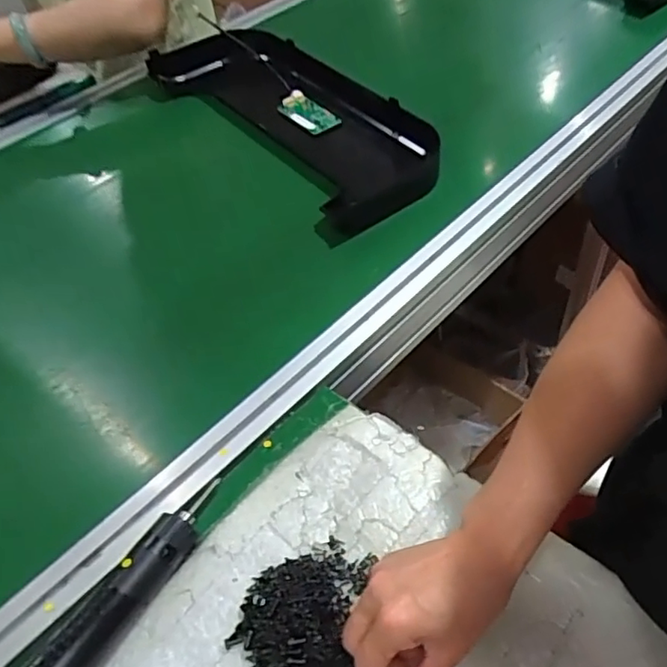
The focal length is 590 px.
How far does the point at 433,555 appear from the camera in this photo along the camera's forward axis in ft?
1.156

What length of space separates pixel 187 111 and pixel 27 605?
69.4 cm

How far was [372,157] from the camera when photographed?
0.787m

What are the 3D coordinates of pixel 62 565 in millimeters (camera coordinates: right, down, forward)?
(-207, 181, 476)

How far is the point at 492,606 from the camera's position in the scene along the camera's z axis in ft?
1.097

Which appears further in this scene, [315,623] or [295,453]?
[295,453]

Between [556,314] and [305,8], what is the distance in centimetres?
94.5

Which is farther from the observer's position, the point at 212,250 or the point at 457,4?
the point at 457,4

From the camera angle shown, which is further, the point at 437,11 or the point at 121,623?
the point at 437,11

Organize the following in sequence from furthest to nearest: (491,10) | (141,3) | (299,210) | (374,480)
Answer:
(491,10), (141,3), (299,210), (374,480)

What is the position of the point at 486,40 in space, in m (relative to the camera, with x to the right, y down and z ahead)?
(0.346, -0.645, 1.326)

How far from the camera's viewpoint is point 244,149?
0.818 meters

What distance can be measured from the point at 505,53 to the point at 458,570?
132.6 centimetres

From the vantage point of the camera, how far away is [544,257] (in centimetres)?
148.7

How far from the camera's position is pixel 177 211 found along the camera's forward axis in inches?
29.19

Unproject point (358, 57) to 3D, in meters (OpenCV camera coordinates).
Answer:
(0.061, -0.586, 1.315)

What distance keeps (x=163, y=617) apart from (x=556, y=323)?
54.10 inches

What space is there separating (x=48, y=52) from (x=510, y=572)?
906 millimetres

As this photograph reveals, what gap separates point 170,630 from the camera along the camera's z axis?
1.376ft

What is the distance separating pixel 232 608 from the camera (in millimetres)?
422

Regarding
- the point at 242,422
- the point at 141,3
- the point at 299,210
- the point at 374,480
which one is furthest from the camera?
the point at 141,3

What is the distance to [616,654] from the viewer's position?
0.357 meters

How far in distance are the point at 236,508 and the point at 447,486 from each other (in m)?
0.170
